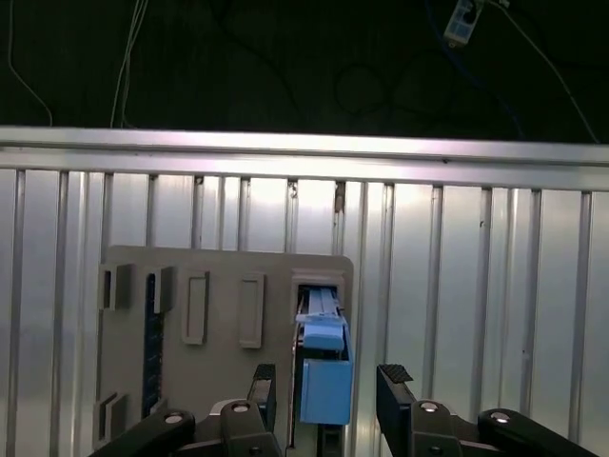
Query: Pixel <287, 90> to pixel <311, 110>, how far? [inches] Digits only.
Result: 3.8
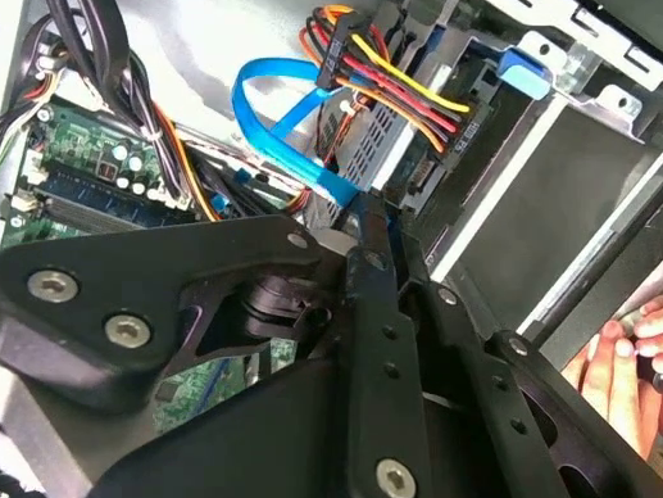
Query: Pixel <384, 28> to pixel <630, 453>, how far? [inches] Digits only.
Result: 8.9
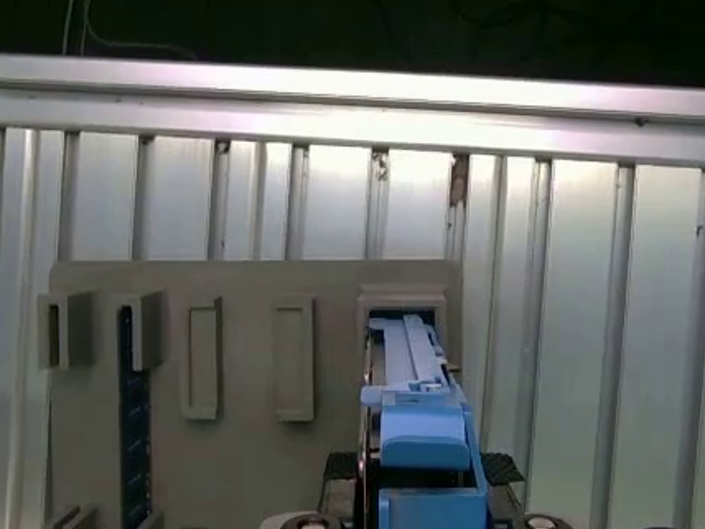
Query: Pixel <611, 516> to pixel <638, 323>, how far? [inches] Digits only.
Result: 3.8
